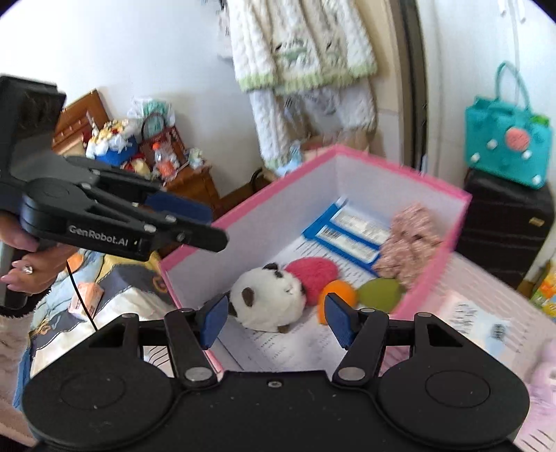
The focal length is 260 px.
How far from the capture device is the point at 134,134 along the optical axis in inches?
38.71

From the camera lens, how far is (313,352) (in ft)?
0.851

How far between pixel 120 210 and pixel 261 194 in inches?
7.67

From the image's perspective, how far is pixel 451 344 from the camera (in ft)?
0.212

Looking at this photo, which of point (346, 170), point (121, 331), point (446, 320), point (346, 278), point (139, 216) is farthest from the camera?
point (346, 170)

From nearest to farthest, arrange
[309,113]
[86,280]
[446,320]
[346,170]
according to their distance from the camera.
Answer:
[446,320] < [346,170] < [86,280] < [309,113]

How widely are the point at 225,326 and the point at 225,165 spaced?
135.1 cm

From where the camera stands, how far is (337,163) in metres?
0.363

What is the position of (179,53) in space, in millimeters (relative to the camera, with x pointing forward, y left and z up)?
(1011, 488, 966)

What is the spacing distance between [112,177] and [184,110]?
126.9 centimetres

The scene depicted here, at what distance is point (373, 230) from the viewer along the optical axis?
348mm

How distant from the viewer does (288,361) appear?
0.258 meters

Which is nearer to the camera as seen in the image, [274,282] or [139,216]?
[139,216]

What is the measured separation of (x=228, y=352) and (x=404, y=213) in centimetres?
27.0

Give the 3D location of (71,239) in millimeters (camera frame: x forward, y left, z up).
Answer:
(101, 101, 1)

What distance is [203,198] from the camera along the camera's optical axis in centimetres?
112.3

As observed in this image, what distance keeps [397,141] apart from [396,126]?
8.0 centimetres

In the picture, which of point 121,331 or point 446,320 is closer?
point 121,331

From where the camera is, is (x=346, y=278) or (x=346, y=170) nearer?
(x=346, y=278)

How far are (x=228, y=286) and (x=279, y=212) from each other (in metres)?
0.118

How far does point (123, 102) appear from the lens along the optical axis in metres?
0.992

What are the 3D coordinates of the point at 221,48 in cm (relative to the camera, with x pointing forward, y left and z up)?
(107.6, 28.0, 102.0)

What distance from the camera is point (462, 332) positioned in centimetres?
20.9
